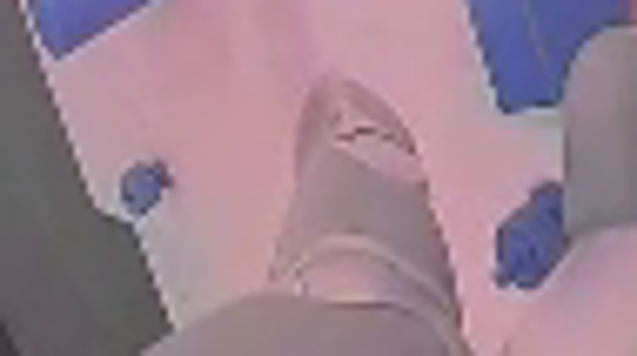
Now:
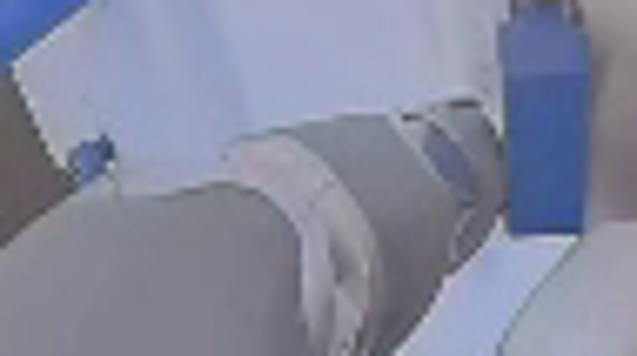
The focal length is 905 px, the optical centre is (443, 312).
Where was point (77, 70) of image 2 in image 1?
[137, 73]
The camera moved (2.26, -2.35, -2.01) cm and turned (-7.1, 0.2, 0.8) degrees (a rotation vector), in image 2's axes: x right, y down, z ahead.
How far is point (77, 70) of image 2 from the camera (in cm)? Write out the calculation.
Match in image 1: (137, 73)
Lens distortion: too large to triangulate
Depth by eye ≈ 27.8 cm
